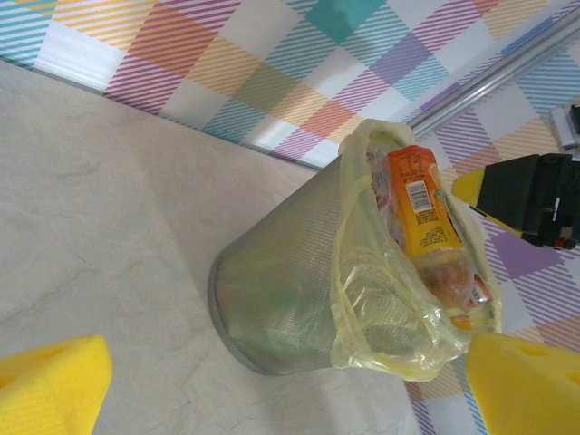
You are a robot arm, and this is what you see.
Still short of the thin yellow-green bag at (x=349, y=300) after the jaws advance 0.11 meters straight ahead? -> Yes
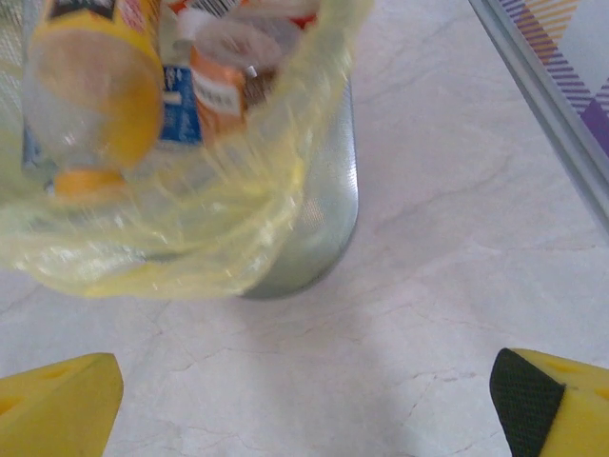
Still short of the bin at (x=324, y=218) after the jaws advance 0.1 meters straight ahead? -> Yes
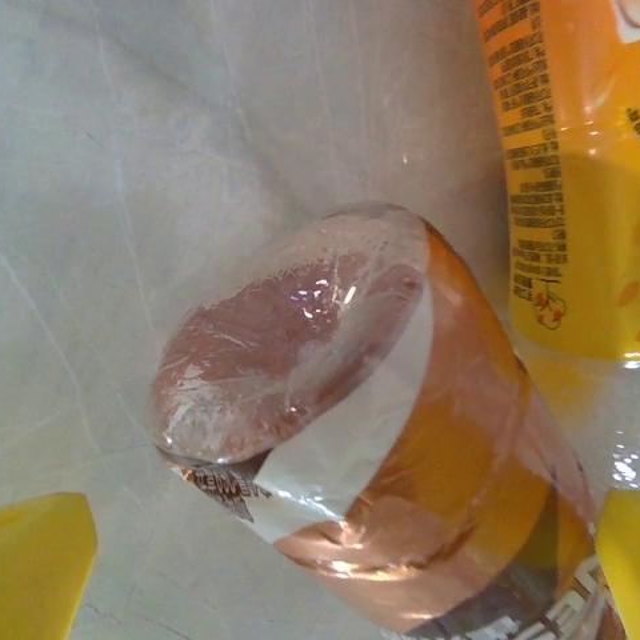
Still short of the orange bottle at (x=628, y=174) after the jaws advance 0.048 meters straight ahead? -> No
